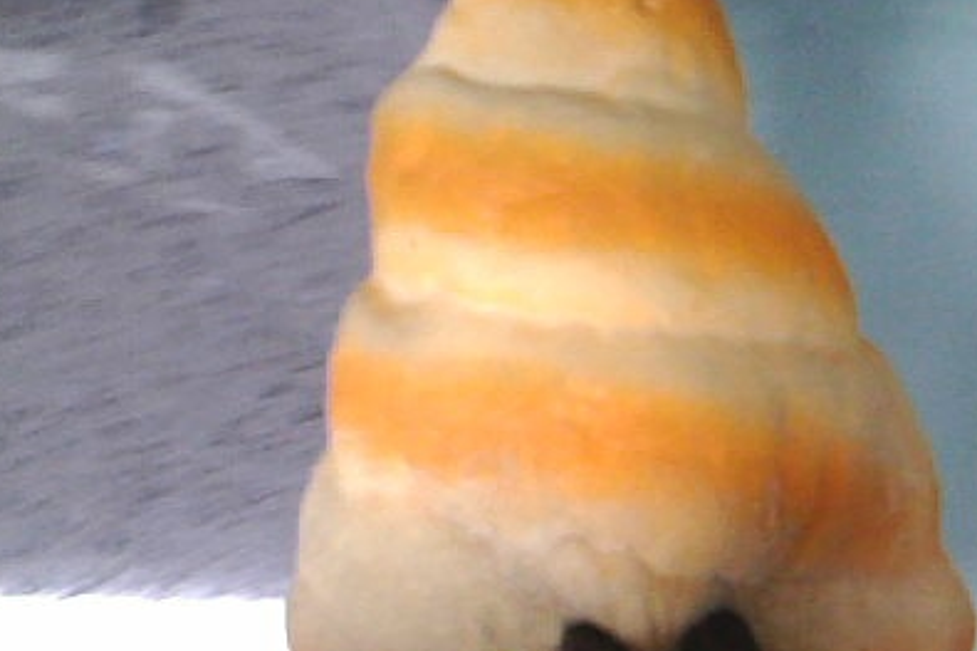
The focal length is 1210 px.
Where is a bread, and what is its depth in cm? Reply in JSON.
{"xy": [614, 409], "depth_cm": 12.3}
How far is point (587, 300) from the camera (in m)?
0.127
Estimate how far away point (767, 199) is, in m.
0.139
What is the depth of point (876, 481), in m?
0.134
